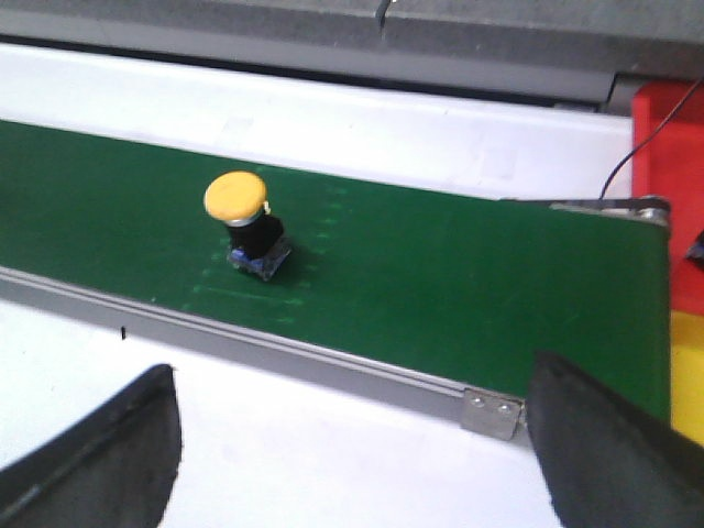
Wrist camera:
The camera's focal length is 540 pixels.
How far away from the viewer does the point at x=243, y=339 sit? around 37.0 cm
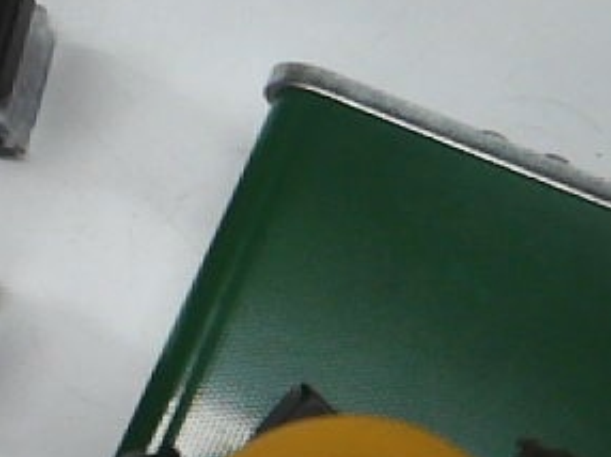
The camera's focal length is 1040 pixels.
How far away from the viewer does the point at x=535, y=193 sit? around 20.1 cm
